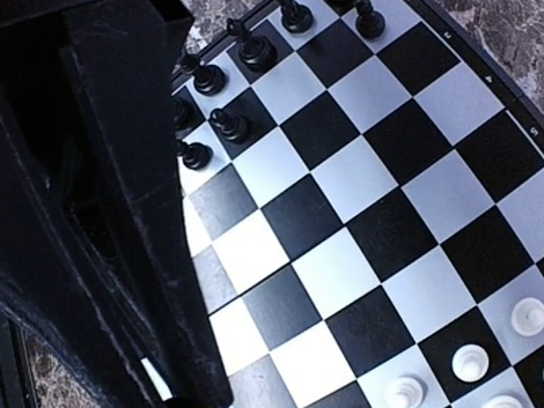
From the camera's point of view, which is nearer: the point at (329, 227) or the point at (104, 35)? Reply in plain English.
The point at (104, 35) sits closer.
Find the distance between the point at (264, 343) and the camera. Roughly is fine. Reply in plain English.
I'd say 218 millimetres.
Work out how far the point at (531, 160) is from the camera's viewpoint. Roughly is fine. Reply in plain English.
It's 188 millimetres away.
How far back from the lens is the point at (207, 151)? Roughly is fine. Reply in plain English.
The depth is 251 millimetres.
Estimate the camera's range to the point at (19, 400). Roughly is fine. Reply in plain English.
Looks like 297 millimetres.
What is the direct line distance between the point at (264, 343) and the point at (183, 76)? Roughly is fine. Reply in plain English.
About 164 millimetres, straight-line.
